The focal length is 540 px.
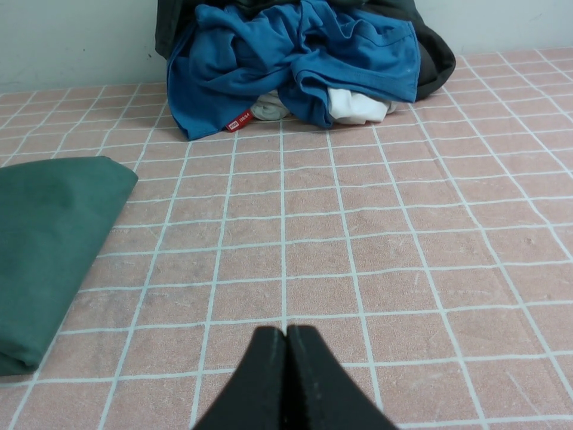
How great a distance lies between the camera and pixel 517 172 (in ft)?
1.538

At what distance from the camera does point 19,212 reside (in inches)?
15.22

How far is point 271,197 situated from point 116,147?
0.684 ft

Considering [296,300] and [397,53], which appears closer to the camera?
[296,300]

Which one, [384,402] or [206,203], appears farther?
[206,203]

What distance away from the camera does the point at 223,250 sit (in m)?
0.405

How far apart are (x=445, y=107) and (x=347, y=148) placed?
136 mm

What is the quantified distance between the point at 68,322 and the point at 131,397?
0.084m

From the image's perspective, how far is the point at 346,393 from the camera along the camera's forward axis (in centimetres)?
8.6

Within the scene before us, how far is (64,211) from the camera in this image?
0.385 metres

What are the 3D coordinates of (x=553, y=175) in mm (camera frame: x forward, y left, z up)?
(459, -221, 32)

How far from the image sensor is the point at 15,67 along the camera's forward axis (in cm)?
74.4

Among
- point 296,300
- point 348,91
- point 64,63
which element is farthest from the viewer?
point 64,63

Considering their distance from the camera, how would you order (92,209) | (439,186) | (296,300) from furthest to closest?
(439,186) → (92,209) → (296,300)

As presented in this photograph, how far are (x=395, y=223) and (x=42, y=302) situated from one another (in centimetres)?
25.5

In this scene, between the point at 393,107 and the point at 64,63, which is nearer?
the point at 393,107

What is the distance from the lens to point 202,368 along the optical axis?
311mm

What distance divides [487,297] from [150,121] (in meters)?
0.430

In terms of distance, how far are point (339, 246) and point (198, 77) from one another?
0.262m

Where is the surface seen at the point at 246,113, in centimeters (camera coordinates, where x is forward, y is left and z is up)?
(58.2, 4.3, 10.9)

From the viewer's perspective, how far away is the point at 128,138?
0.589 m

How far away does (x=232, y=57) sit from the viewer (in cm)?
54.2

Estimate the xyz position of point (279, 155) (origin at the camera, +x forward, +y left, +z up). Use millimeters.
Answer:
(528, 7, 58)
